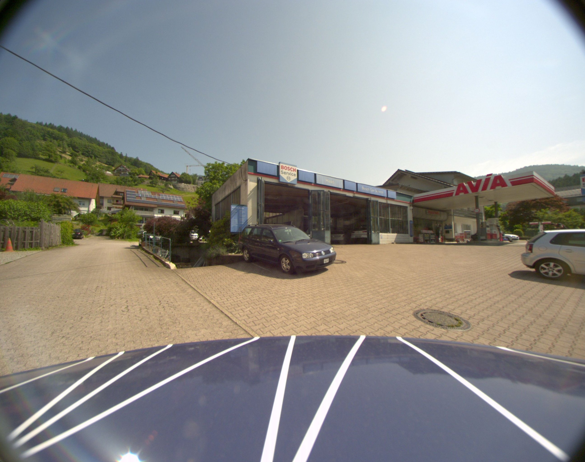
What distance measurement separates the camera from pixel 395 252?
11.9 meters

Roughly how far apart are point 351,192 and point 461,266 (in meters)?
9.09

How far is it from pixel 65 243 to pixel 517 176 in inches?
1403

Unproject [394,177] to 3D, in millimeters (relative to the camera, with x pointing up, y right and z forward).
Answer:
(7903, 14220, 28956)

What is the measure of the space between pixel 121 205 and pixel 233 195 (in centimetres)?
8202

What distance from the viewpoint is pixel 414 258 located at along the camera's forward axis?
32.2ft

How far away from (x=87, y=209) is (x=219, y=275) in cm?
6921

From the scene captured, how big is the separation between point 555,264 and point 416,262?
3803 millimetres

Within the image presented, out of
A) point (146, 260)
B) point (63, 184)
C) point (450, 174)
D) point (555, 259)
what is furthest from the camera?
point (63, 184)

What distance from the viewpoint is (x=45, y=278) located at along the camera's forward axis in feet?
21.0

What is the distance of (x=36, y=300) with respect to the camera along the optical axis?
185 inches

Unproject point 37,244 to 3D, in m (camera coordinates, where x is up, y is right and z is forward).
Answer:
(-0.67, -15.04, 12.08)

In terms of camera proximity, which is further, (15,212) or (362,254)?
(15,212)

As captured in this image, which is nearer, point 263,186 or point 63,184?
point 263,186

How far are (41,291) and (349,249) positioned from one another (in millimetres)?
12581

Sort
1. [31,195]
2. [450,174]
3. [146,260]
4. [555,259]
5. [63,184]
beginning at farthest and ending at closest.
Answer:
[63,184] → [31,195] → [450,174] → [146,260] → [555,259]

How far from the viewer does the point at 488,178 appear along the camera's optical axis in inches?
611

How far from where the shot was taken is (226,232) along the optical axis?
1220 cm

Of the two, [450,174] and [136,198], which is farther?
[136,198]

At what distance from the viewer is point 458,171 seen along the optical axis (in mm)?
25436

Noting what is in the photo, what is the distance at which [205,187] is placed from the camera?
1799 inches

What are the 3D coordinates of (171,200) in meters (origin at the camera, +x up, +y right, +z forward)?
(10.22, -38.00, 63.90)

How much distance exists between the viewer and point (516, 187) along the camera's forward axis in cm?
1484
